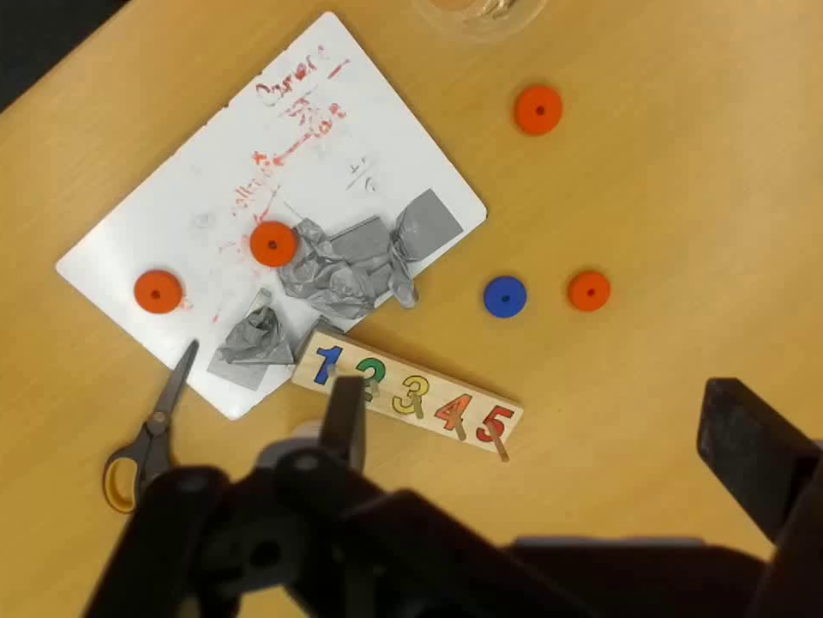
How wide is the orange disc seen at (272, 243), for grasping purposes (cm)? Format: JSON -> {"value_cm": 3.8}
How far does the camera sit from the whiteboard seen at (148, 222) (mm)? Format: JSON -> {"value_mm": 509}
